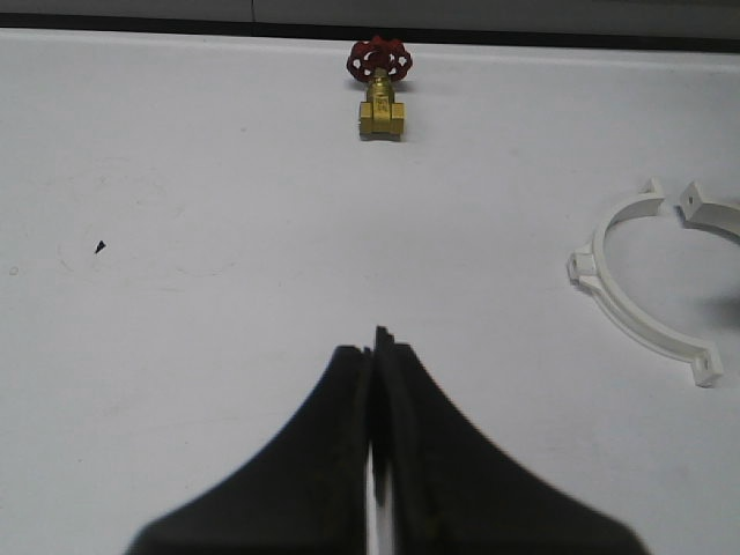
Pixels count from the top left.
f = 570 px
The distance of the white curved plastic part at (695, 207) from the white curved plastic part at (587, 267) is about 103 mm.
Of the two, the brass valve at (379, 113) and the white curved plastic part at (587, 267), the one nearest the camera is the white curved plastic part.
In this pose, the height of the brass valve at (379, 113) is 25 mm.
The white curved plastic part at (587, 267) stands 19 mm high.
